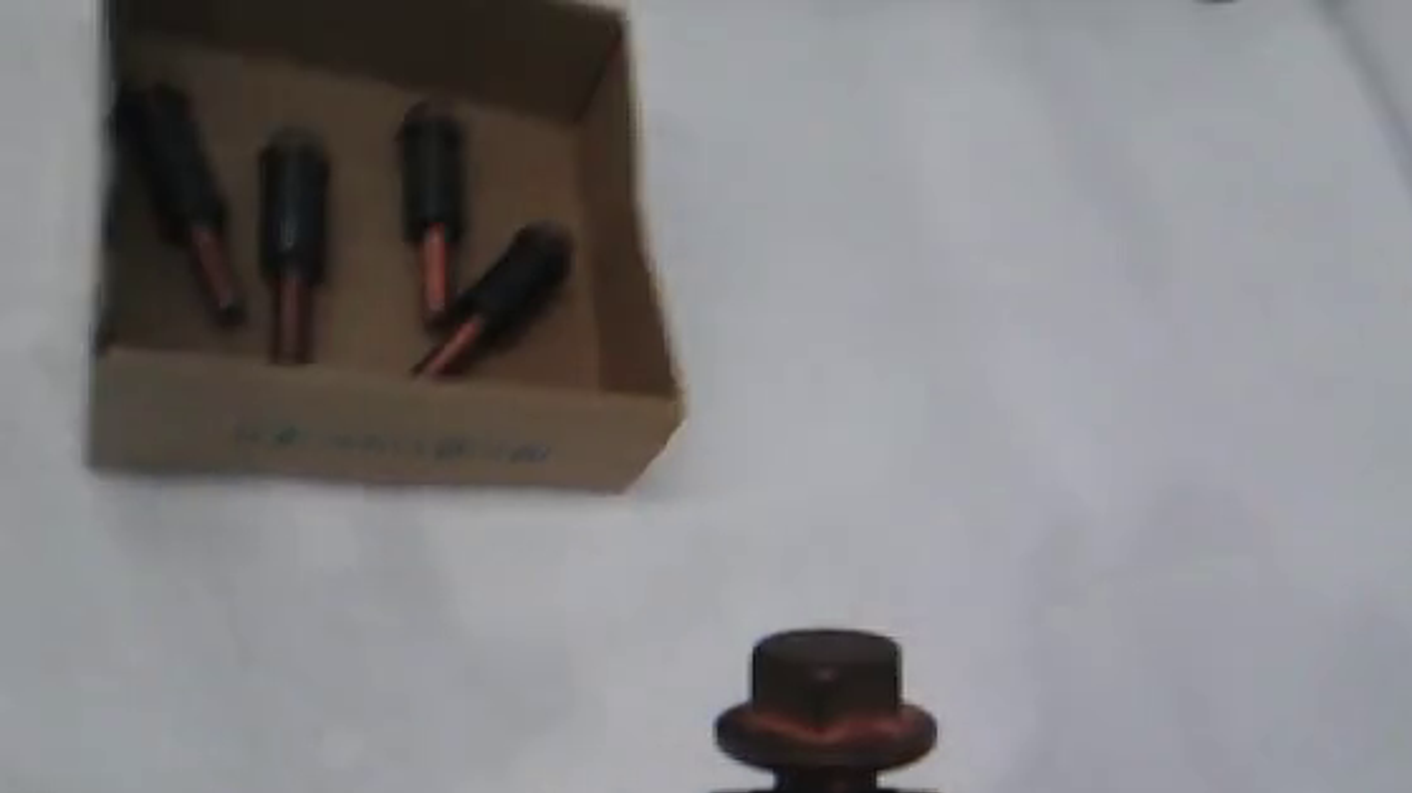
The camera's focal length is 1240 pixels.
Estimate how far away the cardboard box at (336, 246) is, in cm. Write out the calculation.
True size ≈ 15.8 cm
Endpoints: (104, 246), (642, 246)
Apparent size = 642 - 104 = 538 px
Distance = focal length × true size / apparent size = 1240 × 15.8 / 538 = 36.4 cm
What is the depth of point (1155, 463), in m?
0.608
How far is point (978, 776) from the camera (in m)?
0.464
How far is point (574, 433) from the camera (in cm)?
38.6
